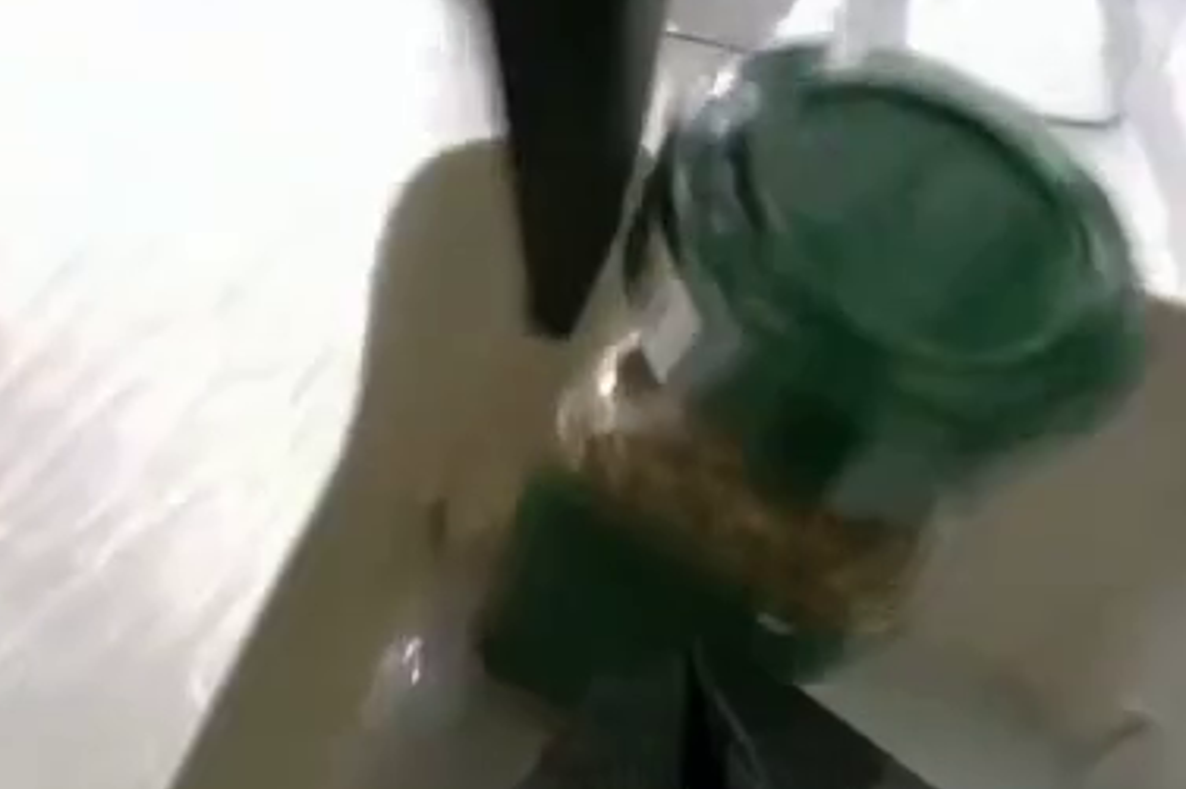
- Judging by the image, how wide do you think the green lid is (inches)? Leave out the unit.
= 1.6
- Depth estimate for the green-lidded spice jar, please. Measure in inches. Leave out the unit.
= 3.3
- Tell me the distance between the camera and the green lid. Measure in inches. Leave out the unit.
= 3.5
